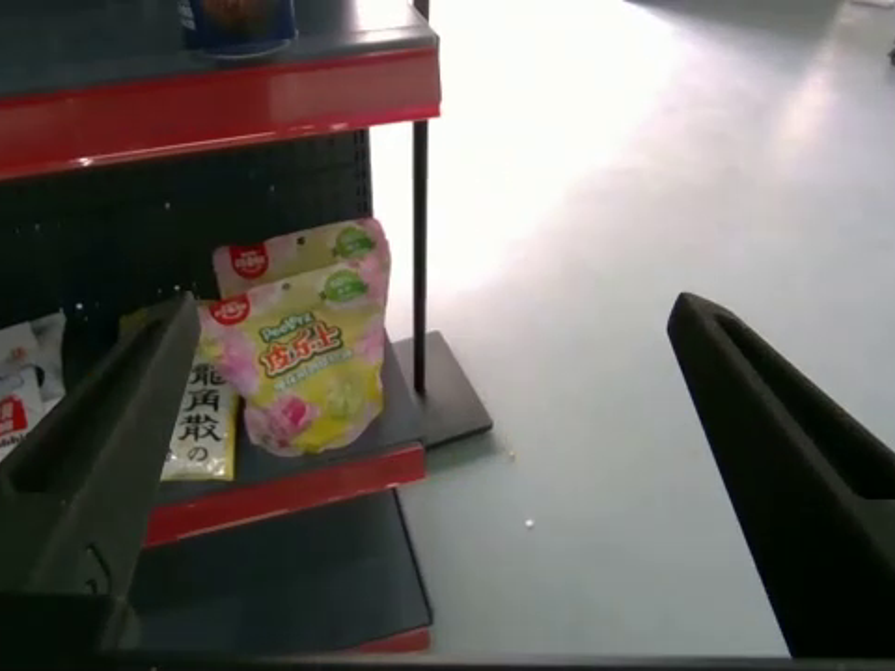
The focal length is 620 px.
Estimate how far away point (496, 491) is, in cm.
127.5
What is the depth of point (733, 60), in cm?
250.9
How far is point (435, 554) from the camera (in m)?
1.187
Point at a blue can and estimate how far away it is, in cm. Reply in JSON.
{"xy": [226, 38], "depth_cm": 33.8}
